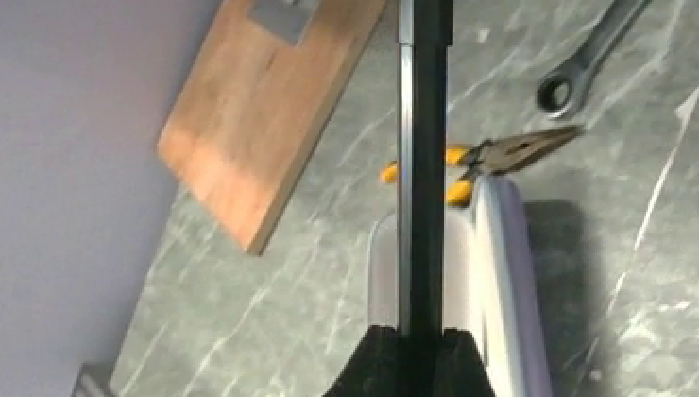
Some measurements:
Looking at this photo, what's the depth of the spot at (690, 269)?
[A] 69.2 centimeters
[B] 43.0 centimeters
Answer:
B
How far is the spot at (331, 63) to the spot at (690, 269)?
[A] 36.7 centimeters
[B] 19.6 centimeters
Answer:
A
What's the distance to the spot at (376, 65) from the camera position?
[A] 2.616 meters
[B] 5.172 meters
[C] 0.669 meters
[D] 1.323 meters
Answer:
C
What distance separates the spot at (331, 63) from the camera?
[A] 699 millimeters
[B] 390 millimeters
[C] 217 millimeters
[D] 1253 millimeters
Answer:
A
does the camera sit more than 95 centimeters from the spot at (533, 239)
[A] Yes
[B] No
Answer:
B
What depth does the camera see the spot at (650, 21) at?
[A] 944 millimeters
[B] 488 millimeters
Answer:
B
